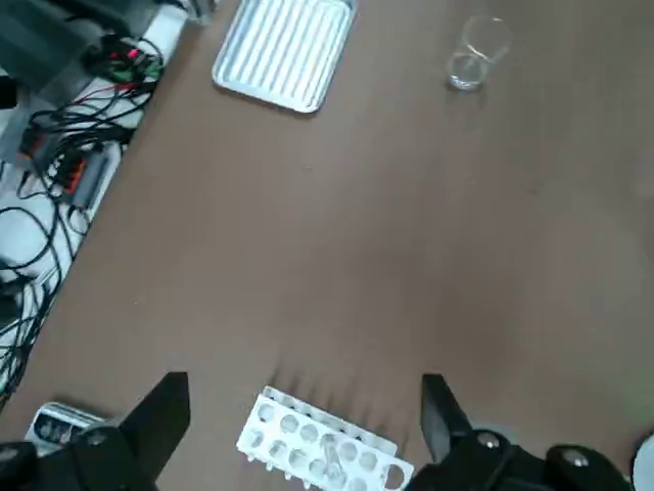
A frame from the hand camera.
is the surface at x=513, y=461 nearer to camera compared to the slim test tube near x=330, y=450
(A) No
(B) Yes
B
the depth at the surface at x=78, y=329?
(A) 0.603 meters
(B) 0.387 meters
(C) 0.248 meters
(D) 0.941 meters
A
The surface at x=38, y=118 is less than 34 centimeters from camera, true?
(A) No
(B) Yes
A
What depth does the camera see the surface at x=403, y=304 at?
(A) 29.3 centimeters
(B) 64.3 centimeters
B
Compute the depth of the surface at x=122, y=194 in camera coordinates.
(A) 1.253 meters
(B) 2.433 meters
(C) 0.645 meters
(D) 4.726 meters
C
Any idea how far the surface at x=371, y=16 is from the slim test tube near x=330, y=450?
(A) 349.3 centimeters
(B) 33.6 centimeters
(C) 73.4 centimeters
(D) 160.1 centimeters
C
